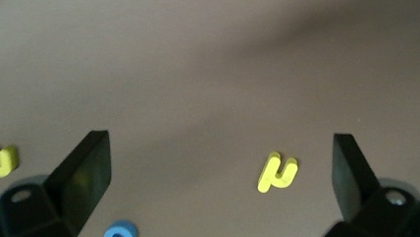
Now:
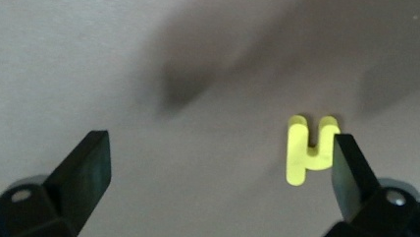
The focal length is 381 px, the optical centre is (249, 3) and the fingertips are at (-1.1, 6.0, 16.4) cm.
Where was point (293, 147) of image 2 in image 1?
[268, 169]
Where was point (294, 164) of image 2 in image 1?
[265, 179]
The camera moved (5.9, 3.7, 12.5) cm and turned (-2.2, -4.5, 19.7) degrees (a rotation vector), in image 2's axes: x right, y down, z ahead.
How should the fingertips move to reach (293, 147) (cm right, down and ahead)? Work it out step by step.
Same point in image 1: (268, 169)
Lens distortion: small
Corrected for the turn = (268, 169) rotated by (2.2, 4.5, -19.7) degrees = (350, 133)
Disparity in x = 350 - 293 = 57 px
Pixels from centre = 350 - 249 = 101 px
Depth = (focal length * move right - pixels from centre * move ahead) / disparity = (381 * 5.9 - 101 * 12.5) / 57 = (2247.9 - 1262.5) / 57 = 985.4 / 57 = 17.3 cm
Right of the camera = (x - centre x) * depth / focal length = (293 - 249) * 17.3 / 381 = 2.0 cm
Down from the camera = (y - centre y) * depth / focal length = (147 - 3) * 17.3 / 381 = 6.5 cm
Offset = (right, down, depth) - fingertips = (2.0, 6.5, 17.3) - (-1.1, 6.0, 16.4) = (3.1, 0.5, 0.9) cm
Between the fingers? maybe
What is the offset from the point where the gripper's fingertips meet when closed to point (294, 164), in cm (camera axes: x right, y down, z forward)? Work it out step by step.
Same point in image 1: (265, 179)
Lens distortion: small
Corrected for the turn = (265, 179) rotated by (2.2, 4.5, -19.7) degrees = (350, 143)
Disparity in x = 350 - 294 = 56 px
Pixels from centre = 350 - 249 = 101 px
Depth = (focal length * move right - pixels from centre * move ahead) / disparity = (381 * 5.9 - 101 * 12.5) / 56 = (2247.9 - 1262.5) / 56 = 985.4 / 56 = 17.6 cm
Right of the camera = (x - centre x) * depth / focal length = (294 - 249) * 17.6 / 381 = 2.1 cm
Down from the camera = (y - centre y) * depth / focal length = (164 - 3) * 17.6 / 381 = 7.4 cm
Offset = (right, down, depth) - fingertips = (2.1, 7.4, 17.6) - (-1.1, 6.0, 16.4) = (3.2, 1.4, 1.2) cm
Between the fingers? maybe
